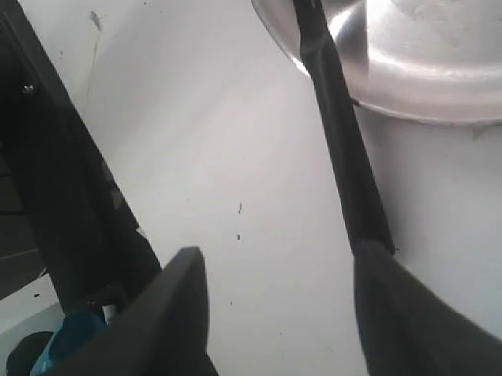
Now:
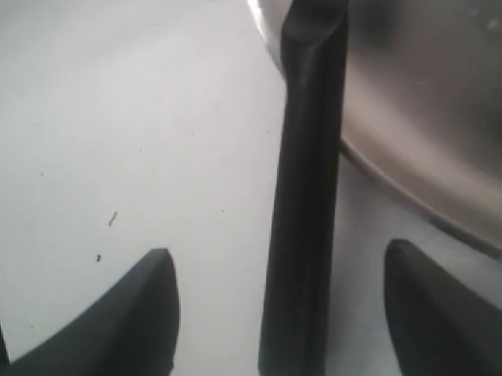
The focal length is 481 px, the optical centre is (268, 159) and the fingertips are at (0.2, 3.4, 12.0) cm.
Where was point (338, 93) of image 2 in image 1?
[342, 71]
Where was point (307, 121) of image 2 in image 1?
[329, 90]
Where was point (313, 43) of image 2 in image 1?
[317, 51]
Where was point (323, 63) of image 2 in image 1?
[328, 59]
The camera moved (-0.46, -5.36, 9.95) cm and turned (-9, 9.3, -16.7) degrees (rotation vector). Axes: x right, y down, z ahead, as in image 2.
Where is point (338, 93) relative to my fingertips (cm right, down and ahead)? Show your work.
In image 1: (342, 71)
Lens distortion: small
Without the rotation = (342, 71) rotated by (9, -9.3, 16.7) degrees = (299, 8)
Shift in y = 8 - 93 = -85 px
Pixels from centre = 8 - 159 = -151 px
Depth = (focal length · move down - pixels from centre · move ahead) / shift = (481 · (-5.36) - (-151) · 9.95) / (-85) = (-2578.16 - (-1502.45)) / (-85) = -1075.71 / (-85) = 12.7 cm
Right of the camera = (x - centre x) · depth / focal length = (338 - 268) · 12.7 / 481 = 1.8 cm
Down from the camera = (y - centre y) · depth / focal length = (93 - 159) · 12.7 / 481 = -1.7 cm
Offset = (right, down, depth) - fingertips = (1.8, -1.7, 12.7) - (0.2, 3.4, 12.0) = (1.6, -5.1, 0.7) cm
Is that point where the fingertips would close? no
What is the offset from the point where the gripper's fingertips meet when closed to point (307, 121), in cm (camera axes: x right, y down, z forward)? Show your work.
In image 1: (329, 90)
Lens distortion: small
Without the rotation = (329, 90) rotated by (9, -9.3, 16.7) degrees = (281, 22)
Shift in y = 22 - 121 = -99 px
Pixels from centre = 22 - 159 = -137 px
Depth = (focal length · move down - pixels from centre · move ahead) / shift = (481 · (-5.36) - (-137) · 9.95) / (-99) = (-2578.16 - (-1363.15)) / (-99) = -1215.01 / (-99) = 12.3 cm
Right of the camera = (x - centre x) · depth / focal length = (307 - 268) · 12.3 / 481 = 1.0 cm
Down from the camera = (y - centre y) · depth / focal length = (121 - 159) · 12.3 / 481 = -1.0 cm
Offset = (right, down, depth) - fingertips = (1.0, -1.0, 12.3) - (0.2, 3.4, 12.0) = (0.8, -4.4, 0.3) cm
Is that point where the fingertips would close? no
